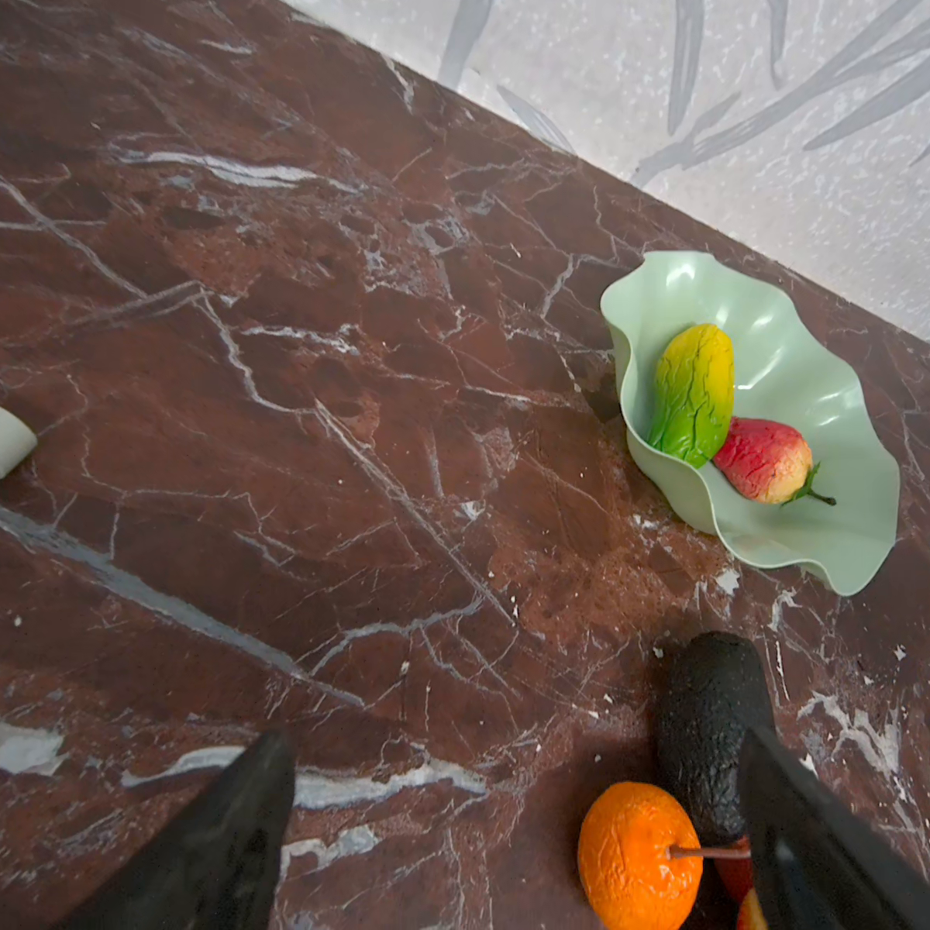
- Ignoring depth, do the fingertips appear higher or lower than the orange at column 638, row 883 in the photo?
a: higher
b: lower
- a
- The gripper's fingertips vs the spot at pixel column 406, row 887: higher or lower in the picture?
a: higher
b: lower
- a
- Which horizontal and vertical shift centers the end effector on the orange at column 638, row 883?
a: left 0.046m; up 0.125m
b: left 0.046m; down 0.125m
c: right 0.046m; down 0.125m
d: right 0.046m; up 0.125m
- c
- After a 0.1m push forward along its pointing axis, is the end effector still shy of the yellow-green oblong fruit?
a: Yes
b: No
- a
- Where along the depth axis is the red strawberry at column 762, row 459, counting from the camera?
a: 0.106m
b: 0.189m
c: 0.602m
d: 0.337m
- d
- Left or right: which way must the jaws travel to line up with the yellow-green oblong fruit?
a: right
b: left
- a
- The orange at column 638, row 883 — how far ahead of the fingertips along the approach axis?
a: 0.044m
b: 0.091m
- a
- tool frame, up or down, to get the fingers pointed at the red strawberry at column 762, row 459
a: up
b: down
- b
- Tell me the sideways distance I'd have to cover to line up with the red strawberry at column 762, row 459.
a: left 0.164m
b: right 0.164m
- b
